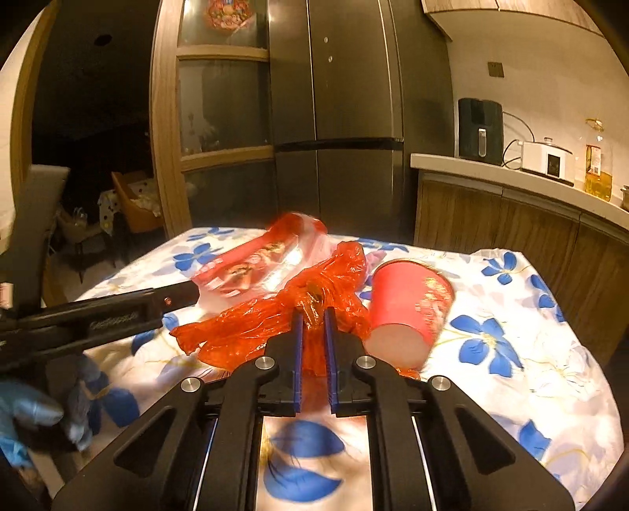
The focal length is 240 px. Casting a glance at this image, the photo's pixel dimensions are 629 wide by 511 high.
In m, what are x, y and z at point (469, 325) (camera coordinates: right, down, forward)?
(0.164, 0.072, 0.210)

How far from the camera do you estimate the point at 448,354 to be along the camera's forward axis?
17.5 centimetres

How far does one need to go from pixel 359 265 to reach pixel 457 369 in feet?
0.405

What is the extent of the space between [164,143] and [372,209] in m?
0.943

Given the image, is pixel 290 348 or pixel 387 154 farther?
pixel 387 154

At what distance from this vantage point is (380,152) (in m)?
0.738

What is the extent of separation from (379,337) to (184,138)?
119.1 centimetres

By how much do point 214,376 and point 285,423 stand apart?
7.2cm

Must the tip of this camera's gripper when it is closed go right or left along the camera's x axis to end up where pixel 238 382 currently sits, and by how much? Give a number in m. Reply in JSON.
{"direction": "left", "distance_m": 0.025}

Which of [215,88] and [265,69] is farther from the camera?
[265,69]

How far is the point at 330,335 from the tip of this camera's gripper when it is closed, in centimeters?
3.1

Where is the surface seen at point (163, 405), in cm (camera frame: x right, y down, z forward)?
(-4.5, 4.5, 5.3)

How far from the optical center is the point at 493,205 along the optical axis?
0.611 metres

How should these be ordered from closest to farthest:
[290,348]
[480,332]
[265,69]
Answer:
[290,348]
[480,332]
[265,69]

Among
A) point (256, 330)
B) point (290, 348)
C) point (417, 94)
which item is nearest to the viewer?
point (290, 348)

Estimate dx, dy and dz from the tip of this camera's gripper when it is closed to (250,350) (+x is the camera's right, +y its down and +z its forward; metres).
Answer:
(-0.037, 0.018, 0.001)

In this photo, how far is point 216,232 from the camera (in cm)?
51.8

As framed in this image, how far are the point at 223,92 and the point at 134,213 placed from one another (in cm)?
110.3

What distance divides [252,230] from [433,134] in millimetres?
873

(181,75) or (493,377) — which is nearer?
(493,377)

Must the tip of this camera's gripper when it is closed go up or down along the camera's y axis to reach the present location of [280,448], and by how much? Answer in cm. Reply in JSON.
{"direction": "down", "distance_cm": 8.6}

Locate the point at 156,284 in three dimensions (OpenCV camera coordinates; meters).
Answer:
(-0.225, 0.040, 0.295)

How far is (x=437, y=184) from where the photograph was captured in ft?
2.449

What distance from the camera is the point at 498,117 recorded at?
706mm

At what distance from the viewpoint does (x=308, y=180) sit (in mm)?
1057

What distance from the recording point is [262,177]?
4.248 feet

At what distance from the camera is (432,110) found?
0.816 meters
